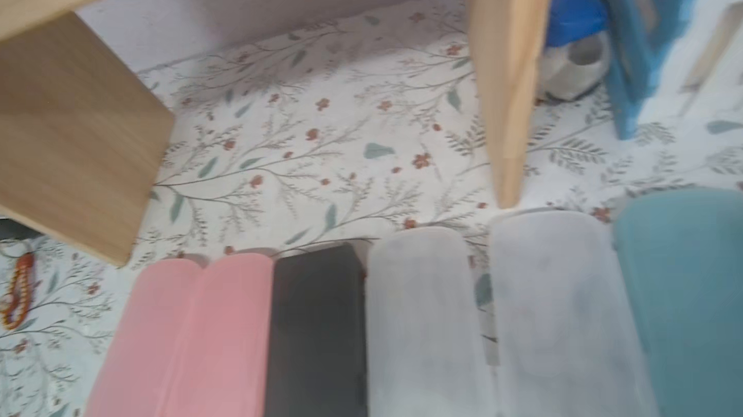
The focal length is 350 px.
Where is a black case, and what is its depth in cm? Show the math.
Position in the image: (318, 372)
Opposite edges: (265, 402), (367, 401)
Span in the image = √((367 − 265)² + (402 − 401)²) = 102 px
Physical span ≈ 7.2 cm
Distance = focal length × physical span / span in the image = 350 × 7.2 / 102 = 24.7 cm
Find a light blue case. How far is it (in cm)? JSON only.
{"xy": [710, 329], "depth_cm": 19.7}
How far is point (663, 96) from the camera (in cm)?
24.1
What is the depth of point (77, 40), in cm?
33.8
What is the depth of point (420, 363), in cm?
23.8
